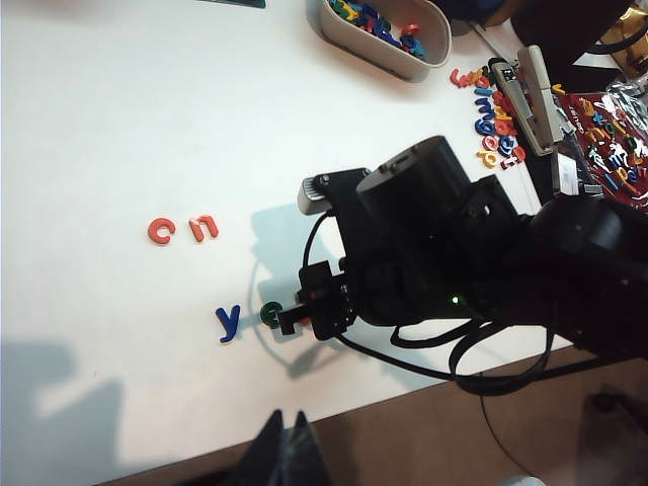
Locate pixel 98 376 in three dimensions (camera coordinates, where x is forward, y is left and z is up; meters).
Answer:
(0.373, 0.189, -0.106)

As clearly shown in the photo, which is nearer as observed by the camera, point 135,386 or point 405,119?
point 135,386

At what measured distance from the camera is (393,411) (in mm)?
1263

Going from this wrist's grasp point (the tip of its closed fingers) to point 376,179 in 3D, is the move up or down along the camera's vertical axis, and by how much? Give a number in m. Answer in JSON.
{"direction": "up", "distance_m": 0.075}

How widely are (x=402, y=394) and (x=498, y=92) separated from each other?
48.3 cm

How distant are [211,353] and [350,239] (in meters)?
0.172

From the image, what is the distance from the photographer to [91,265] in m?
0.396

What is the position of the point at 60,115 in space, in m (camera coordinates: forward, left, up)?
(0.424, 0.250, 0.118)

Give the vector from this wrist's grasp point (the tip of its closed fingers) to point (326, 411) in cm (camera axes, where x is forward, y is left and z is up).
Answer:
(34.8, -0.3, -12.3)

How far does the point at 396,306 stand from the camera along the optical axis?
1.050 feet

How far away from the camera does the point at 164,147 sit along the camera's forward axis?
45.7 centimetres

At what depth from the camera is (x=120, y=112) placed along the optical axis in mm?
450

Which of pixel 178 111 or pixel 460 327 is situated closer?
pixel 460 327

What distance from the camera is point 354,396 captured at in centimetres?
45.9

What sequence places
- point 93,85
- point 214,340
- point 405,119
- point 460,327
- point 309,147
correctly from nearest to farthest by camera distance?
point 460,327
point 214,340
point 93,85
point 309,147
point 405,119

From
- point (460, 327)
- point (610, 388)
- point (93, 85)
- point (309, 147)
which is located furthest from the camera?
point (610, 388)

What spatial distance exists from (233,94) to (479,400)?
122.2cm

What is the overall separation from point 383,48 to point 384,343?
1.192ft

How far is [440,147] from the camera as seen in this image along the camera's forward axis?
25.0 cm

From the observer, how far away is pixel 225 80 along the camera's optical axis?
0.512 metres

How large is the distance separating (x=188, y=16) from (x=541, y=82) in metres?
0.487

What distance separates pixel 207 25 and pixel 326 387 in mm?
418

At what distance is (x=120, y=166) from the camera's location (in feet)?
1.421

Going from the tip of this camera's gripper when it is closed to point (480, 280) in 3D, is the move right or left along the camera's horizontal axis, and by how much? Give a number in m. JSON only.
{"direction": "right", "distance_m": 0.088}

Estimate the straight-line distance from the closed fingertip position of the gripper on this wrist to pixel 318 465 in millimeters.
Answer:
18

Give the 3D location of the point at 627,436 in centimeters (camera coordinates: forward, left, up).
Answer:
(160.5, -102.8, -67.3)

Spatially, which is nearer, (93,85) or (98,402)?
(98,402)
